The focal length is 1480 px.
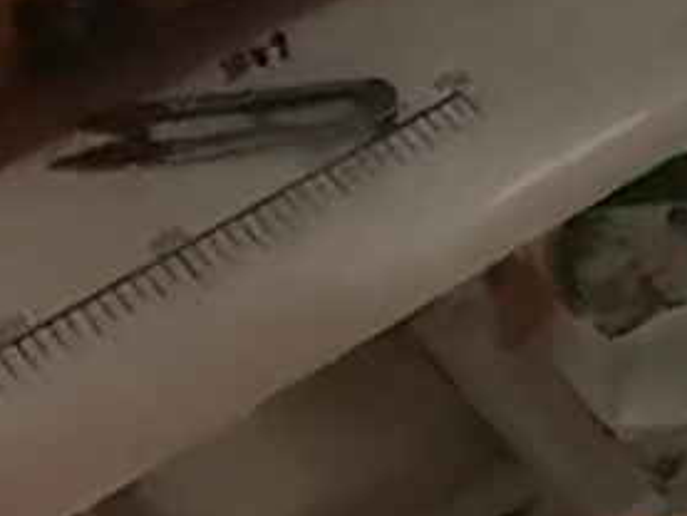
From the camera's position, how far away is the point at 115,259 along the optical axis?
0.42 metres

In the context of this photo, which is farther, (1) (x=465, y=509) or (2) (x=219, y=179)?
(1) (x=465, y=509)

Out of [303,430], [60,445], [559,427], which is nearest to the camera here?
[60,445]

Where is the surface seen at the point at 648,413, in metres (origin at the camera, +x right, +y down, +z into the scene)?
(0.219, 0.111, 1.068)

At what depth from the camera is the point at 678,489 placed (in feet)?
3.54

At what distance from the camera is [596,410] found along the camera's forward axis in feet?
3.56

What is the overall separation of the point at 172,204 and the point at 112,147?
0.03m

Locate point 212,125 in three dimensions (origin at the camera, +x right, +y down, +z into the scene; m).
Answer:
(-0.039, -0.039, 0.440)

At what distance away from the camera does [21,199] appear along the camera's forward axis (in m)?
0.43

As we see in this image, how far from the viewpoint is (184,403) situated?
41.2 centimetres

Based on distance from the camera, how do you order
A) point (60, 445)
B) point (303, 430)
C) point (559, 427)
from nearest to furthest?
point (60, 445) < point (559, 427) < point (303, 430)

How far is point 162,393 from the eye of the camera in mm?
410

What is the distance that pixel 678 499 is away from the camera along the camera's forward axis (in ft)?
3.56

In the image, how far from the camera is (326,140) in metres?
0.44

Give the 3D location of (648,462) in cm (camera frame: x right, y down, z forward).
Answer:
(22.1, 14.8, 108.0)

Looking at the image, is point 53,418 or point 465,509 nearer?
point 53,418

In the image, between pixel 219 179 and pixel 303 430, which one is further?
pixel 303 430

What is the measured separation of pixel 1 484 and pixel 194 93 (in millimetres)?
130

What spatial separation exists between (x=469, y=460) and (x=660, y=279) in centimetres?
22.7

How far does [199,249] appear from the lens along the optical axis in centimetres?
42.3

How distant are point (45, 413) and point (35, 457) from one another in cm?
1.2

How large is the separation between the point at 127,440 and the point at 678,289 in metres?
0.75

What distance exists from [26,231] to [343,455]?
0.80 metres
